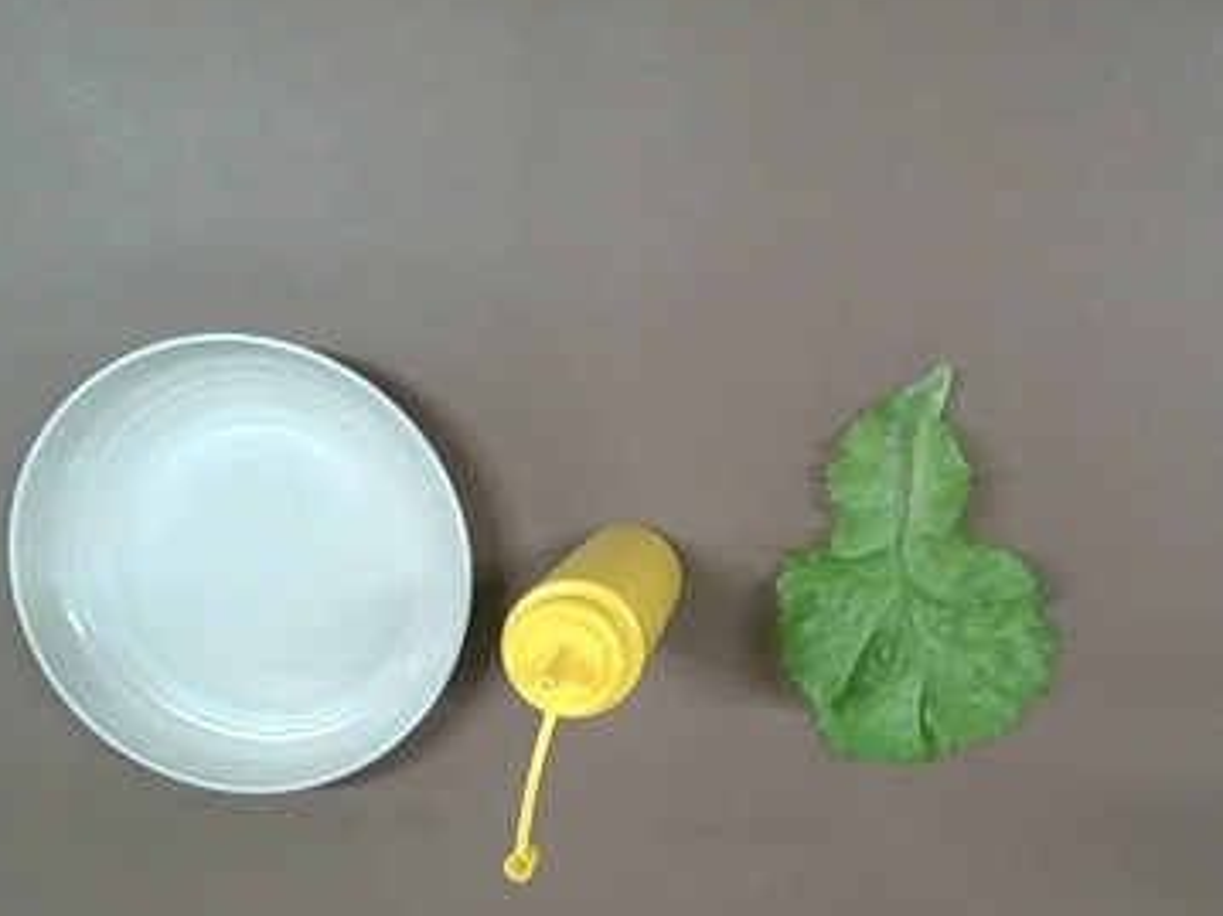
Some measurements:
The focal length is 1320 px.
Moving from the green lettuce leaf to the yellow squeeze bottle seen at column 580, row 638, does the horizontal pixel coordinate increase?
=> no
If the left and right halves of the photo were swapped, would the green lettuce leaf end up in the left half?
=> yes
